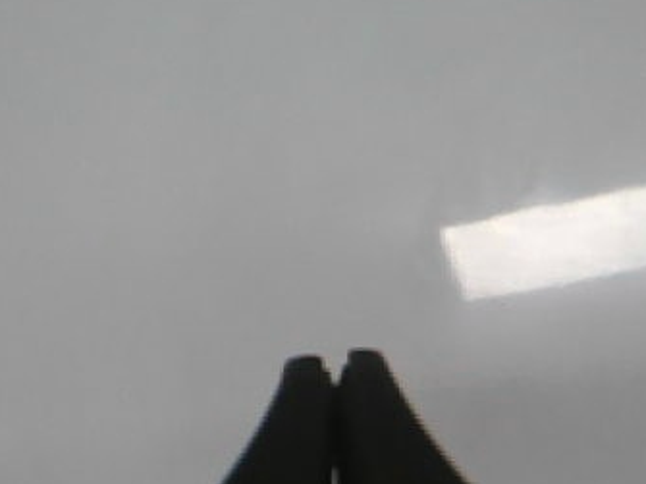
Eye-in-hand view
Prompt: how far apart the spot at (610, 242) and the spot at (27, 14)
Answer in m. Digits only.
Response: 0.186

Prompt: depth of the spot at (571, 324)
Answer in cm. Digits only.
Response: 19.4

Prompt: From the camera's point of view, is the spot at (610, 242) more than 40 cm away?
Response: No

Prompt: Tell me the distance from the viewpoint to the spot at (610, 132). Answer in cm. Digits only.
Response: 20.4

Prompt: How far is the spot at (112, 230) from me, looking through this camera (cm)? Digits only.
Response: 24.3

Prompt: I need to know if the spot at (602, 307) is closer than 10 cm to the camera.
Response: No

